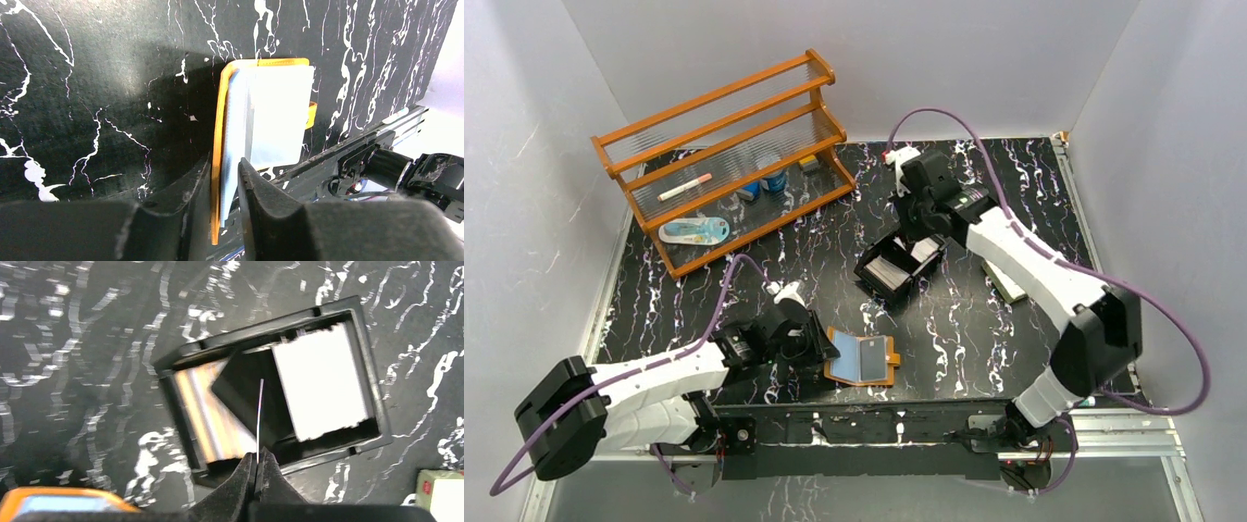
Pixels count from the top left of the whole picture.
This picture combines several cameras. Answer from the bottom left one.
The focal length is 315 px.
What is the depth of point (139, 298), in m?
0.299
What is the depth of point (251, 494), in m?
0.093
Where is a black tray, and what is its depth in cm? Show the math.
Location: (377, 398)
Edges: (176, 425), (376, 369)
Size in pixels = sqrt((376 - 176)^2 + (425 - 369)^2) = 208 px
Actual size: about 17.8 cm
Distance from the camera = focal length * actual size / size in pixels = 315 * 17.8 / 208 = 27.0 cm
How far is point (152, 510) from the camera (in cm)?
33.5
